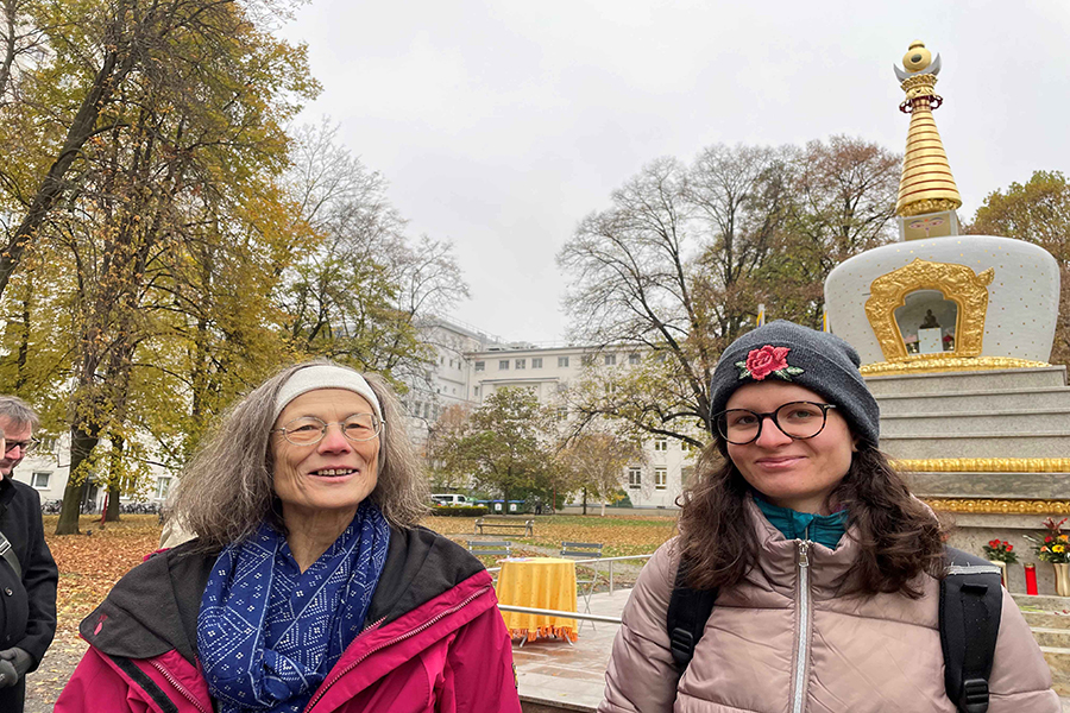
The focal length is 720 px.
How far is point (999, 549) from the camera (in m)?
7.350
